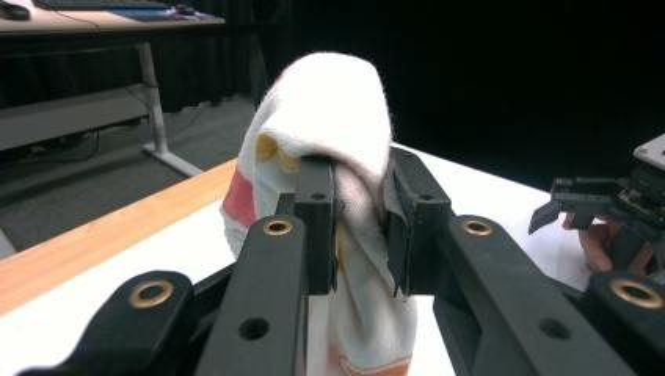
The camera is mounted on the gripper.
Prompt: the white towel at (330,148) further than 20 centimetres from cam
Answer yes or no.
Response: no

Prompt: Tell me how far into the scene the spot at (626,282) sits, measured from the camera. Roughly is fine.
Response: Looks like 6 centimetres.

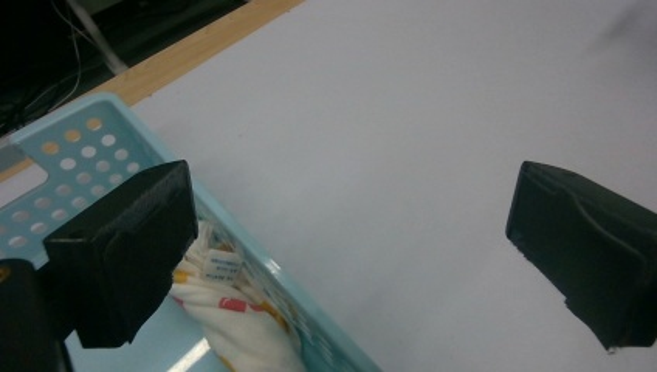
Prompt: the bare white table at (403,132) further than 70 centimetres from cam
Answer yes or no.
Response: no

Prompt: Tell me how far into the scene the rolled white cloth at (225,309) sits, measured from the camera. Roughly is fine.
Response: Looks like 19 centimetres.

